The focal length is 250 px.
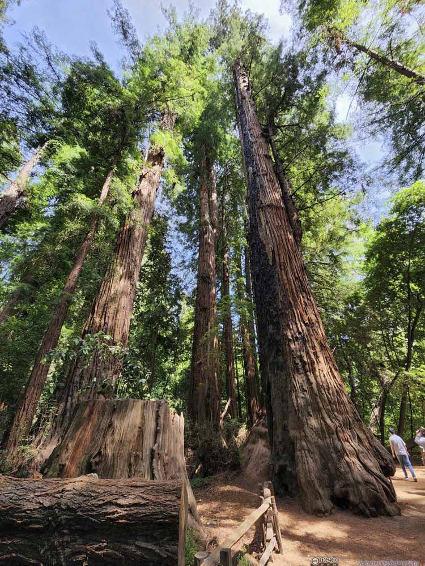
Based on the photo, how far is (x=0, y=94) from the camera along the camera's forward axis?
7281 millimetres

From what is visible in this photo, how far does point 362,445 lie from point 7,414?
11062mm

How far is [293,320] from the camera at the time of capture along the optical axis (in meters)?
4.44

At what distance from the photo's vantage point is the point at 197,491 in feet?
17.3

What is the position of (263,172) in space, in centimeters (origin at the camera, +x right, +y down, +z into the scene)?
(130, -285, 644)

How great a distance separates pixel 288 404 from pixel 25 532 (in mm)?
3408

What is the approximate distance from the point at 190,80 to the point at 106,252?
6.05 metres

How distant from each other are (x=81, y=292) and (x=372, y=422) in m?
13.9

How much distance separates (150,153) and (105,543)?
8043 millimetres

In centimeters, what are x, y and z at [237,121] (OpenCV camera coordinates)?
(95, -613, 948)

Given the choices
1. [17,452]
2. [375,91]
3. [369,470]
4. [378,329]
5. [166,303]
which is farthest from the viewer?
[166,303]

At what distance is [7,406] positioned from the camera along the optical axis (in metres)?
9.22

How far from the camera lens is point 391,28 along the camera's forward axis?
22.4 ft

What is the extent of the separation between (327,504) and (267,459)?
2.67m

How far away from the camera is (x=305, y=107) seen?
901cm

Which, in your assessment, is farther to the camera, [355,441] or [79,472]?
[355,441]

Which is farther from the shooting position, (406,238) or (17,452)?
(406,238)

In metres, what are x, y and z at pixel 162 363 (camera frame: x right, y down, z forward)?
(-2.95, 4.75, 14.72)

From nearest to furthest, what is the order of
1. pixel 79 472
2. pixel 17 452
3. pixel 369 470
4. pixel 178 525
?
1. pixel 178 525
2. pixel 79 472
3. pixel 369 470
4. pixel 17 452

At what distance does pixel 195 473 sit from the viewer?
6234mm

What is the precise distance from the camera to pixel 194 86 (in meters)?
8.09

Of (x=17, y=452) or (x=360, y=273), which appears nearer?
(x=17, y=452)

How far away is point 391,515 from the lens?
10.1ft
